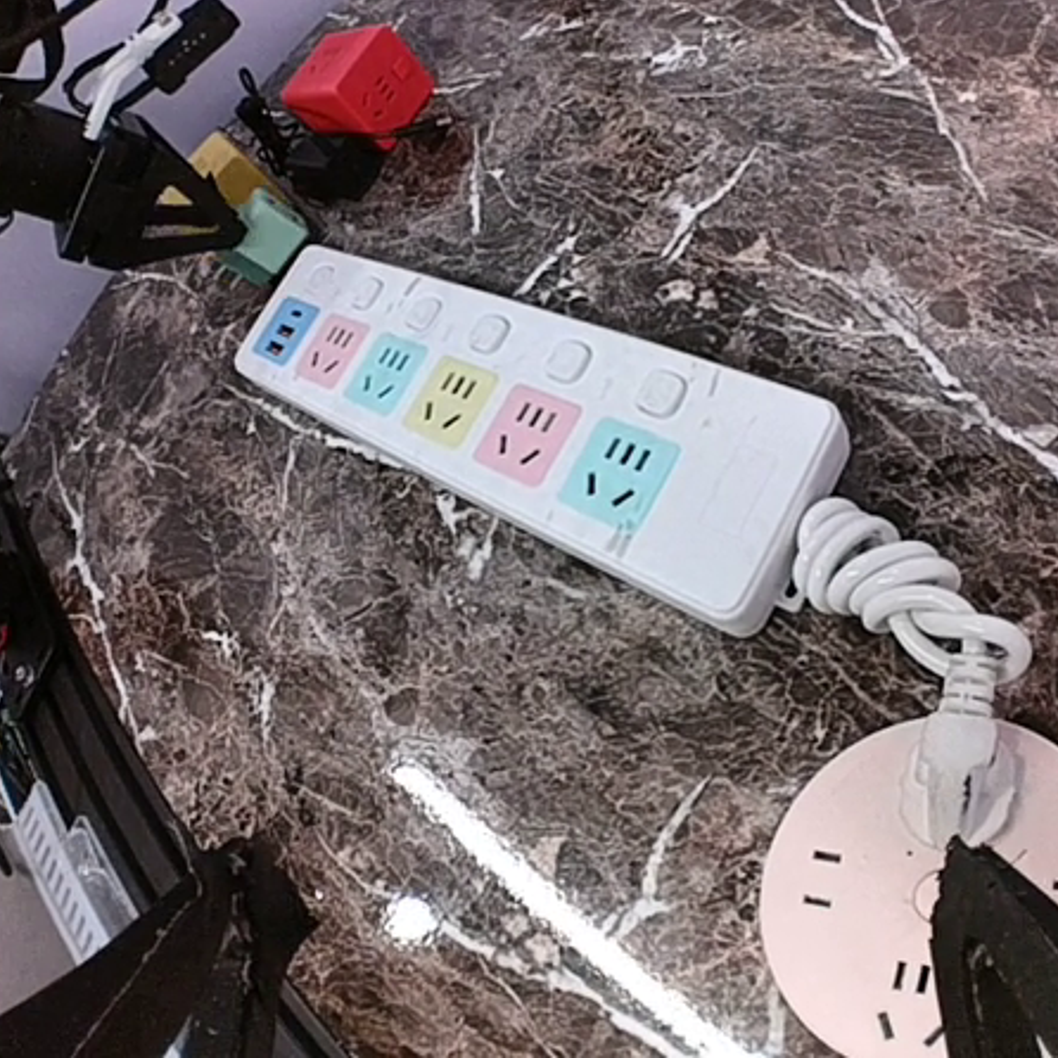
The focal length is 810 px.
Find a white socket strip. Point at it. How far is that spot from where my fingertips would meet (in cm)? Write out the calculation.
Where the fingertips would meet: at (628, 903), depth ≈ 9.4 cm
White socket strip: at (665, 466), depth ≈ 26.4 cm
Forward = object depth − fingertip depth = 26.4 − 9.4 = 17.0 cm
Right of the fingertips ≈ 1.3 cm
Down from the fingertips ≈ -6.0 cm
Distance = √(forward² + right² + down²) = √(17.0² + 1.3² + (-6.0)²) = 18.1 cm
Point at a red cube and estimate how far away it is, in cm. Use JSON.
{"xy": [359, 84], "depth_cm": 41.5}
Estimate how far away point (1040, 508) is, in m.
0.24
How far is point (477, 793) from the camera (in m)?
0.28
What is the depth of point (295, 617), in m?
0.34
